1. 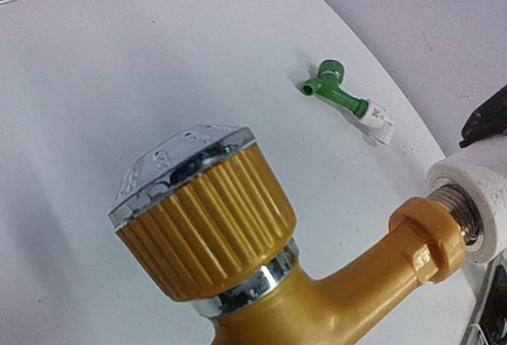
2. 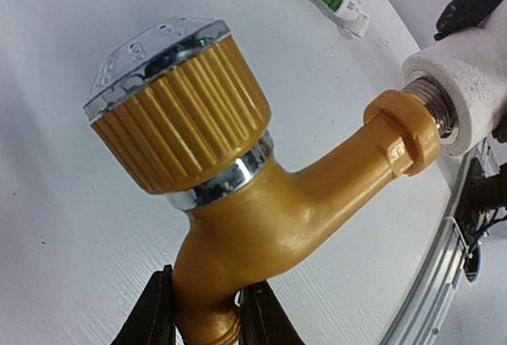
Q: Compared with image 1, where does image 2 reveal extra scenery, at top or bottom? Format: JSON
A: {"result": "bottom"}
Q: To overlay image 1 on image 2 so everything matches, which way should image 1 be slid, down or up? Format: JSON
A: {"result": "up"}
